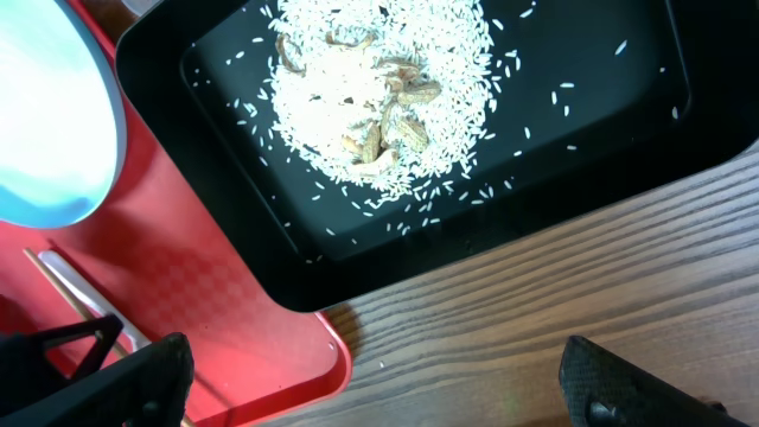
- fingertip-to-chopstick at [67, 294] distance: 0.37m.
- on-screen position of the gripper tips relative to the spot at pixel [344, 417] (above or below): Above.
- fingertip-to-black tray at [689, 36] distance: 0.21m.
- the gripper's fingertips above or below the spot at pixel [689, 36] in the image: Below.
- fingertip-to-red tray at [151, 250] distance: 0.27m.
